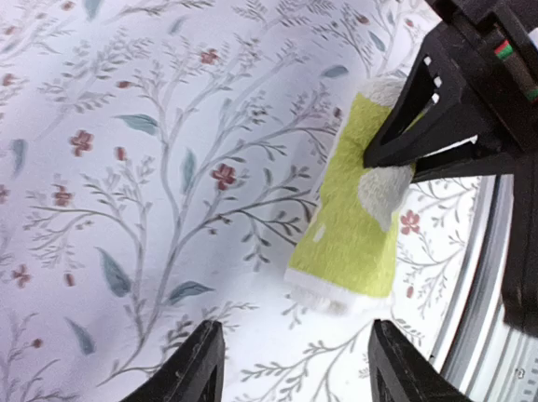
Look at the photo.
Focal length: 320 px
(1) How far is the towel seen at (340, 271) displaced sideways from the gripper fingers in centimetres? Reply in plain English.
Solution: Best guess: 2.0 cm right.
(2) Project the fingertip-to-towel seen at (340, 271) vector onto the approach axis: how long is it in centimetres? Reply in plain English.
Solution: 4.2 cm ahead.
